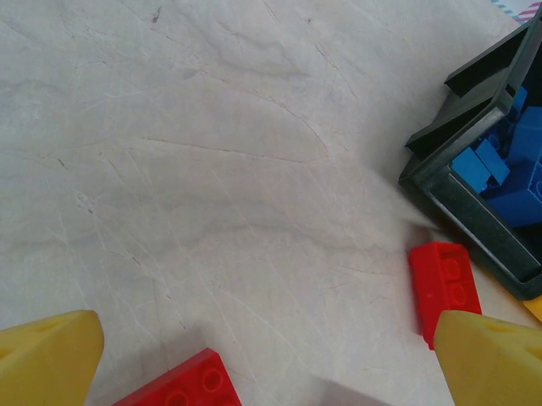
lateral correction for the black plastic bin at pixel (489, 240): right
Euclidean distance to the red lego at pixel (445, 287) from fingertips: 153 mm
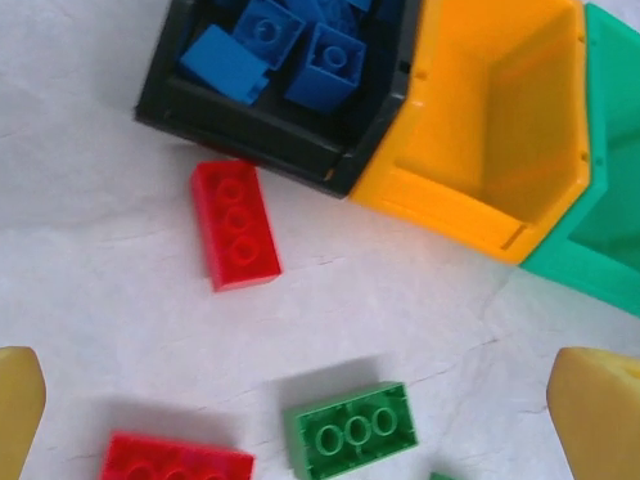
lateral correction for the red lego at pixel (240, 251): left
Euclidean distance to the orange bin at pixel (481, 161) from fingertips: 305 mm
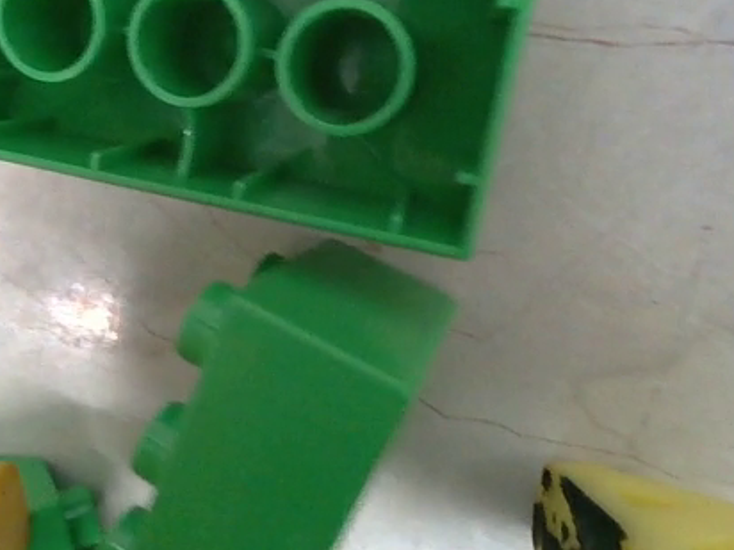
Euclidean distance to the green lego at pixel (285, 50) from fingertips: 59 mm
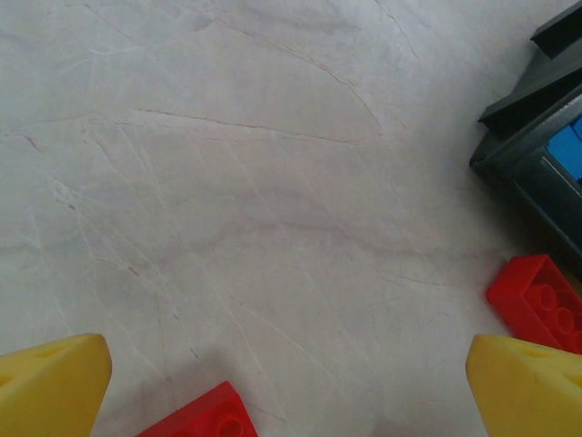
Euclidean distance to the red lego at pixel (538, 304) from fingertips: 150 mm
